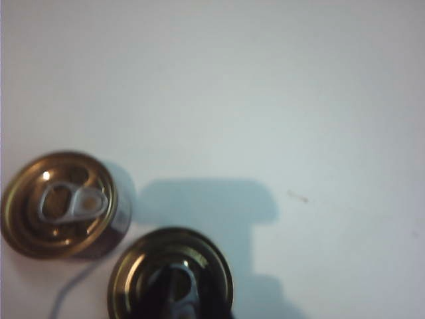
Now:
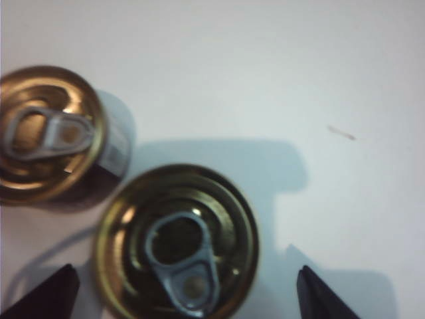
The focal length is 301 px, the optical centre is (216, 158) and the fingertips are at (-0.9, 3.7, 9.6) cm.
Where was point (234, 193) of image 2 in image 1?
[214, 249]
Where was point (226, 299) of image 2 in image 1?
out of view
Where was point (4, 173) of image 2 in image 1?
[37, 233]
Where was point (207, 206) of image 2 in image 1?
[194, 259]
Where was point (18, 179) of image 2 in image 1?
[48, 238]
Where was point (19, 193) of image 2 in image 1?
[49, 249]
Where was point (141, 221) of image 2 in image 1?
[144, 271]
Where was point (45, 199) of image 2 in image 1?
[69, 254]
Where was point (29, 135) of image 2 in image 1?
[57, 204]
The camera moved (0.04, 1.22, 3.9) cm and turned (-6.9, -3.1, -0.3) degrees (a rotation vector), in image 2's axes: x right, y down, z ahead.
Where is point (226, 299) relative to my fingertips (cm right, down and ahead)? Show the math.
Match in image 1: out of view, so can't triangulate
Depth ≈ 9.1 cm
Right of the camera = (x - centre x) * depth / focal length = (226 - 216) * 9.1 / 301 = 0.3 cm
Down from the camera = (y - centre y) * depth / focal length = (299 - 158) * 9.1 / 301 = 4.3 cm
Offset = (right, down, depth) - fingertips = (0.3, 4.3, 9.1) - (-0.9, 3.7, 9.6) = (1.2, 0.6, -0.5) cm
Is that point where the fingertips would close? yes
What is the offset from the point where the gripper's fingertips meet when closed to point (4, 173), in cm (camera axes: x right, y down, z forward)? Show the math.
Match in image 1: (37, 233)
Lens distortion: small
Corrected for the turn = (37, 233) rotated by (6.9, 3.1, 0.3) degrees = (62, 193)
Disparity in x = 62 - 4 = 58 px
Pixels from centre = 62 - 216 = -154 px
Depth = (focal length * move right - pixels from centre * move ahead) / disparity = (301 * 0.04 - (-154) * 3.9) / 58 = (12.04 - (-600.6)) / 58 = 612.64 / 58 = 10.6 cm
Right of the camera = (x - centre x) * depth / focal length = (4 - 216) * 10.6 / 301 = -7.5 cm
Down from the camera = (y - centre y) * depth / focal length = (173 - 158) * 10.6 / 301 = 0.5 cm
Offset = (right, down, depth) - fingertips = (-7.5, 0.5, 10.6) - (-0.9, 3.7, 9.6) = (-6.6, -3.2, 1.0) cm
Is that point where the fingertips would close? no
